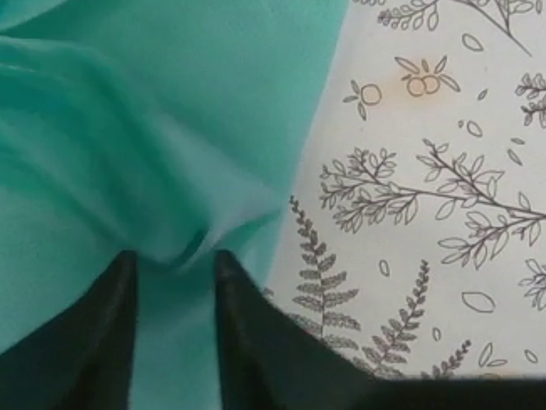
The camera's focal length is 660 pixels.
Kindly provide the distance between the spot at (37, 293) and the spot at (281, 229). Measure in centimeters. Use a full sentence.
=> The 3D distance between the spot at (37, 293) and the spot at (281, 229) comes to 6.9 centimeters.
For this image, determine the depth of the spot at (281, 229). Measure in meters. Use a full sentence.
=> The distance between the lens and the spot at (281, 229) is 0.190 meters.
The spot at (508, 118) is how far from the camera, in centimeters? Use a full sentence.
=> The range from the camera to the spot at (508, 118) is 19.3 centimeters.
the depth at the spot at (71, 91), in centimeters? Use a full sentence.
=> The range from the camera to the spot at (71, 91) is 15.5 centimeters.
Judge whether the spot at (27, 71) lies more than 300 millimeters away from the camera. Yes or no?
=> no
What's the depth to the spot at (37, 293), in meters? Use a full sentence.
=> Looking through the camera, the spot at (37, 293) is about 0.163 meters away.
